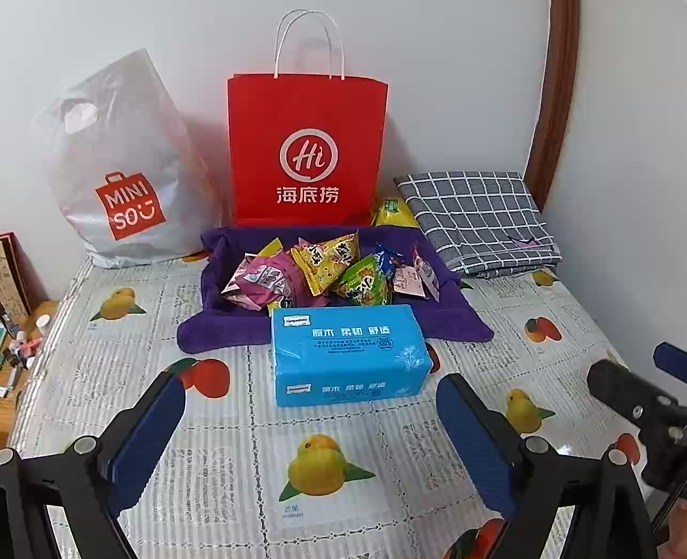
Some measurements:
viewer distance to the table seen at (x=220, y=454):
257 millimeters
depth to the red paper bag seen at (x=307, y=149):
443 millimeters
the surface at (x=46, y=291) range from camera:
564 millimeters
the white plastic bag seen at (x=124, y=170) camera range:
346 millimeters
